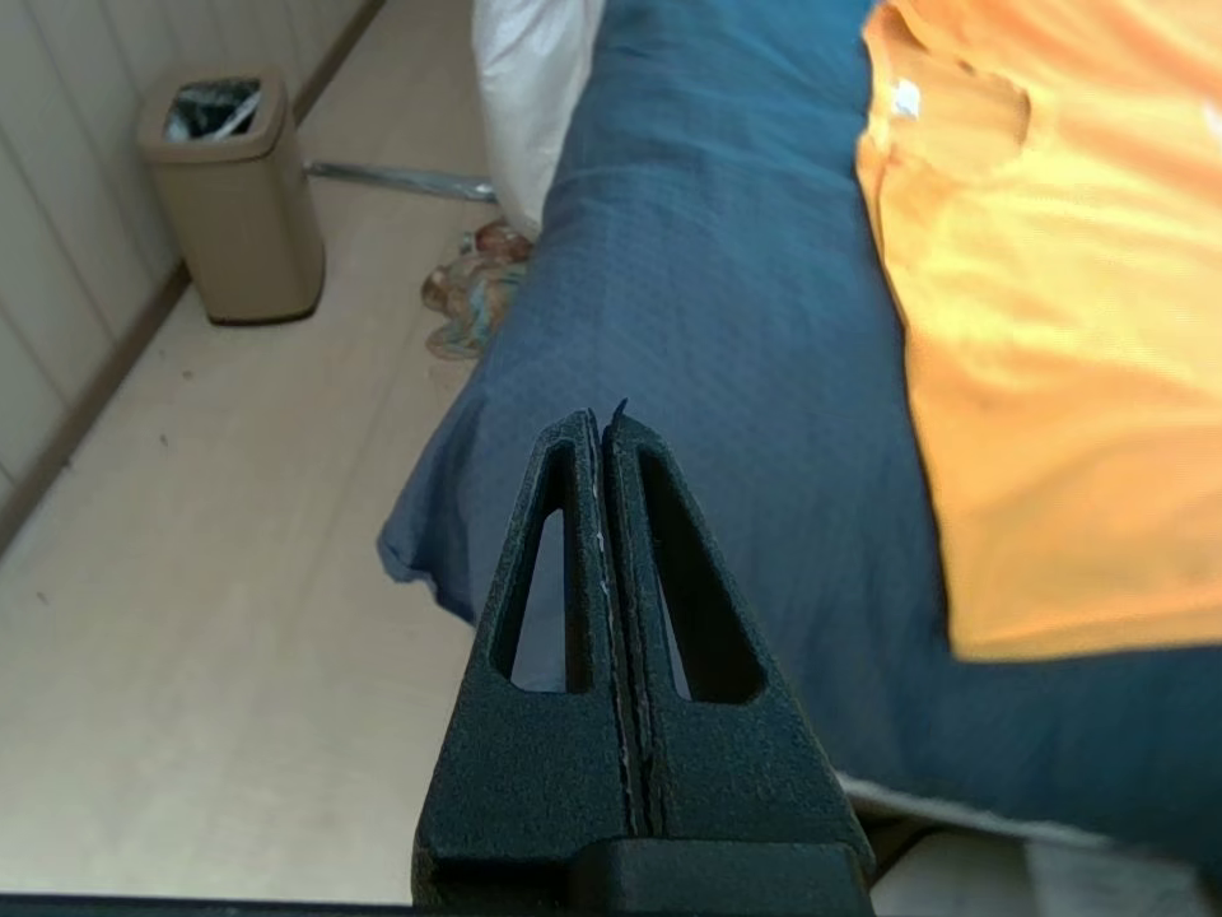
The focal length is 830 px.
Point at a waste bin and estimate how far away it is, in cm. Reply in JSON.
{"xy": [215, 116], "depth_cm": 104.5}
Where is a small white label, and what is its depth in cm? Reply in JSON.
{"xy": [906, 93], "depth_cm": 44.9}
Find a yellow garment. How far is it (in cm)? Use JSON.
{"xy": [1099, 144], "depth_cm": 41.8}
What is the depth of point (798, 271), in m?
0.376
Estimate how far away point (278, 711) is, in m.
0.833
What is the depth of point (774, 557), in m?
0.359
